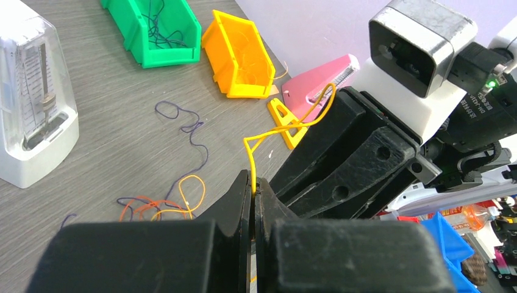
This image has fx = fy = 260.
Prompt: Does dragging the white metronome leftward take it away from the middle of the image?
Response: Yes

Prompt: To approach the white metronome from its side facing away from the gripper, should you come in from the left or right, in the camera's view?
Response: Left

